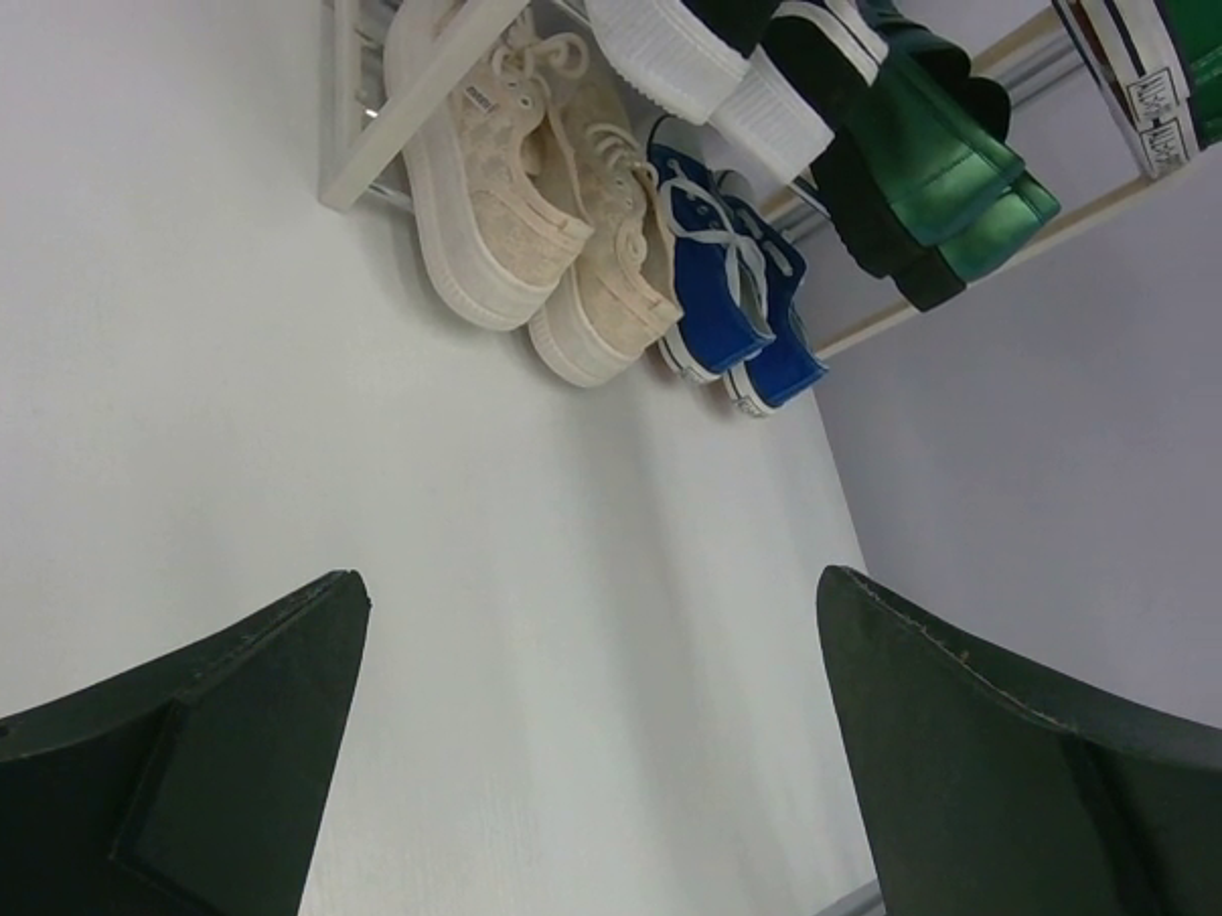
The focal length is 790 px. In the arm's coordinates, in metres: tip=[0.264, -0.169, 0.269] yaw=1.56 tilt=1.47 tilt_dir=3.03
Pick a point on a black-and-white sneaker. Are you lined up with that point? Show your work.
Black-and-white sneaker: at (683, 51)
Spot straight below the gripper: (145, 782)
Offset right in the picture ≈ 0.069 m
Offset up in the picture ≈ 0.287 m
Picture right, in the arm's axes = (cos(yaw), sin(yaw)) = (cos(1.56), sin(1.56)) = (0.011, 1.000)
Picture up, in the arm's axes = (-sin(yaw), cos(yaw)) = (-1.000, 0.011)
Move = offset right × picture right + offset up × picture up = 0.069 × (0.011, 1.000) + 0.287 × (-1.000, 0.011) = (-0.286, 0.072) m
New position = tip + move = (0.264, -0.169) + (-0.286, 0.072) = (-0.022, -0.097) m
Length of the move = √((-0.286)² + 0.072²) = 0.295 m
Lined up (within 0.02 m)? 0.295 ≥ 0.02, so no
